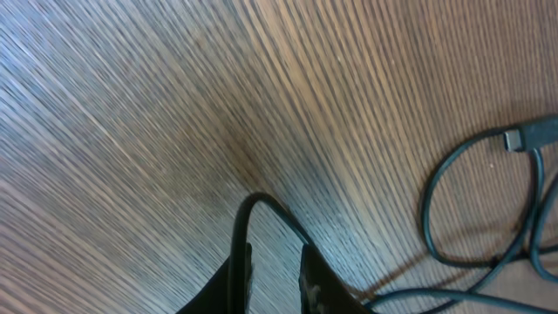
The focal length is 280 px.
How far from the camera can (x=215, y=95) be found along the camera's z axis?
0.094 meters

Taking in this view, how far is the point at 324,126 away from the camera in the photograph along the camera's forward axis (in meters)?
0.106

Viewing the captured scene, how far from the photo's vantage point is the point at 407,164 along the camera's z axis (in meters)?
0.120

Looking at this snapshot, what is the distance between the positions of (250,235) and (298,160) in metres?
0.037

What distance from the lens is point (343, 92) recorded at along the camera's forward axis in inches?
4.04

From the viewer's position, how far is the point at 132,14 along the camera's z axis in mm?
81

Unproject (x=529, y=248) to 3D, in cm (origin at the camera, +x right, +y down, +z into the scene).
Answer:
(14.0, 5.0, 15.6)

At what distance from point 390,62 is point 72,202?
122mm

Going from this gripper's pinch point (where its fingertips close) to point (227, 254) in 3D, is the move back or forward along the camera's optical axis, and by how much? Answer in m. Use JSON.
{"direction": "forward", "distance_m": 0.022}

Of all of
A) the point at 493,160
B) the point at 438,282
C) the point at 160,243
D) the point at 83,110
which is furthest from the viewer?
the point at 438,282

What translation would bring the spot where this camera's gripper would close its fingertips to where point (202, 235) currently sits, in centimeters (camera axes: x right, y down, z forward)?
(-2.9, -0.3, 1.6)

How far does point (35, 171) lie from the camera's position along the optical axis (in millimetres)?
90

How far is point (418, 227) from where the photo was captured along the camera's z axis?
0.134 m

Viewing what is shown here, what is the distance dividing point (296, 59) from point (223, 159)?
4.3 cm

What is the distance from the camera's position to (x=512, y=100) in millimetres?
120

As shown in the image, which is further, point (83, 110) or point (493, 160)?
point (493, 160)

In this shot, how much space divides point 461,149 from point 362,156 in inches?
1.83

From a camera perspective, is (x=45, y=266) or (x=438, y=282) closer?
(x=45, y=266)

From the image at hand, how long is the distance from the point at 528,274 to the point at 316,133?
16.9cm

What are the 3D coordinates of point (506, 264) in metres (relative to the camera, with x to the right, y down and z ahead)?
(0.130, 0.061, 0.160)

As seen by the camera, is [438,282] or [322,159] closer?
[322,159]

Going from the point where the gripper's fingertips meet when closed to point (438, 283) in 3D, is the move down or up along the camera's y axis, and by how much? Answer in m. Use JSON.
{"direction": "down", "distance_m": 0.035}

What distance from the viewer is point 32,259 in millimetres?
100

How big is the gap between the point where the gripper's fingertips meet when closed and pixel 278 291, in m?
0.045

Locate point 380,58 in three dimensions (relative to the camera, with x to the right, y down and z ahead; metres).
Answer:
(0.036, -0.036, 0.101)

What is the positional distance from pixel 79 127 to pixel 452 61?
0.439ft

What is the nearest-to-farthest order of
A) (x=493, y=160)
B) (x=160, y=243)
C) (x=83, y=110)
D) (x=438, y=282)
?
(x=83, y=110) → (x=160, y=243) → (x=493, y=160) → (x=438, y=282)
